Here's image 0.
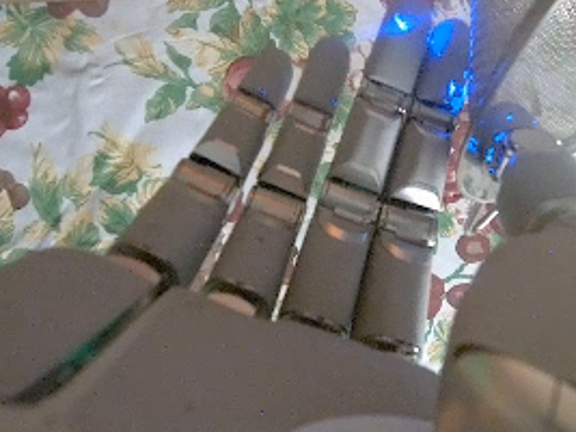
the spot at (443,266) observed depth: 17 inches.
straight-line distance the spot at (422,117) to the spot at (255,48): 13 inches.
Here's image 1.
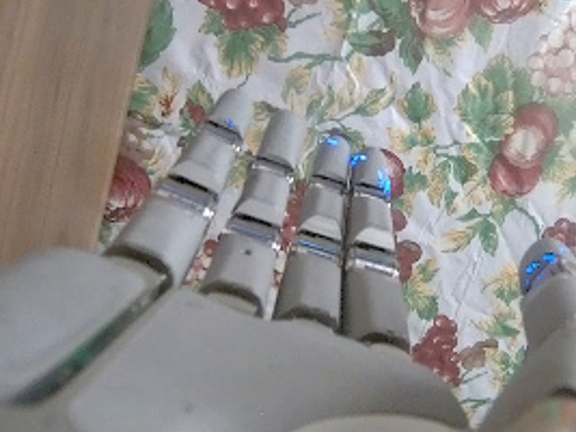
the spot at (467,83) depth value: 18 inches.
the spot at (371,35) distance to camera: 18 inches.
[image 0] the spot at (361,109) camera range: 5 inches.
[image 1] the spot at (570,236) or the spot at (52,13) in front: The spot at (52,13).
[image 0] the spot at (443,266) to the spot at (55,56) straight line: 14 inches.
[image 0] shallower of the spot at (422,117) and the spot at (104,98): The spot at (422,117).
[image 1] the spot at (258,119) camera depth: 19 inches.
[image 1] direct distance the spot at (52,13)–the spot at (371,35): 10 inches.
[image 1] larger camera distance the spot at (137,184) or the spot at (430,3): The spot at (137,184).
